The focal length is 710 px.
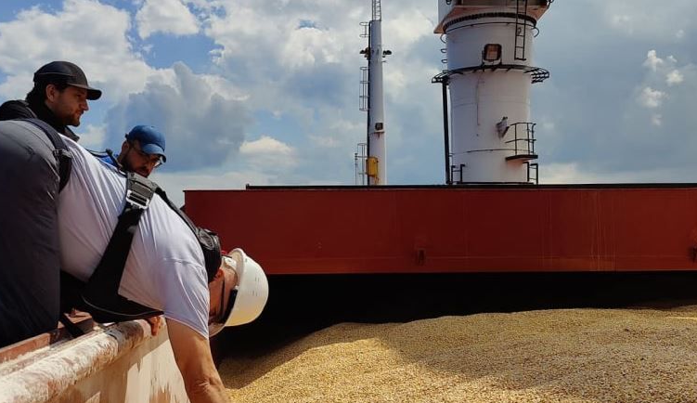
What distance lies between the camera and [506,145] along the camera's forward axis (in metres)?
10.2

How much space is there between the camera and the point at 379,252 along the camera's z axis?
18.0ft

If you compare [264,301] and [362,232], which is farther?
[362,232]

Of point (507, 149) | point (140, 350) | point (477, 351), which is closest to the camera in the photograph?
point (140, 350)

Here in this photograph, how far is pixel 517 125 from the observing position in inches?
399

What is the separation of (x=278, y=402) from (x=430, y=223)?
86.3 inches

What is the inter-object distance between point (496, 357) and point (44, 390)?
2742 mm

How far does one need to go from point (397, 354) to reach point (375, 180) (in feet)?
41.6

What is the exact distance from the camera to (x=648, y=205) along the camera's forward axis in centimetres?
568

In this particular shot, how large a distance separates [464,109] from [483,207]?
16.2 feet

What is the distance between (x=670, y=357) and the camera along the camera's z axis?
3150 millimetres

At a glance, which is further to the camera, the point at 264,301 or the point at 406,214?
the point at 406,214

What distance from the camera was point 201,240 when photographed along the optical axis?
2208mm

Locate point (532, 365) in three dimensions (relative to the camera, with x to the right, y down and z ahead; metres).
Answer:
(0.86, 0.77, 3.35)

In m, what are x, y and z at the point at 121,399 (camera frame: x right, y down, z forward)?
(-0.71, 0.61, 2.19)

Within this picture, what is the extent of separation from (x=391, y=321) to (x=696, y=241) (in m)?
2.50

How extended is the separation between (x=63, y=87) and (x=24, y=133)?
0.47 meters

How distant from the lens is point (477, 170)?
10.3 m

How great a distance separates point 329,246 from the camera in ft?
17.8

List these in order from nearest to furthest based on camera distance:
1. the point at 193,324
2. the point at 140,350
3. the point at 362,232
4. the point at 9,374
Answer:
the point at 9,374 < the point at 193,324 < the point at 140,350 < the point at 362,232

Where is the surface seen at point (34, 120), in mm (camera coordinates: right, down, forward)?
(-900, -232, 2039)

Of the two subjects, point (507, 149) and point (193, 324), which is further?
point (507, 149)

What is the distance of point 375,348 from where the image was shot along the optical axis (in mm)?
4647
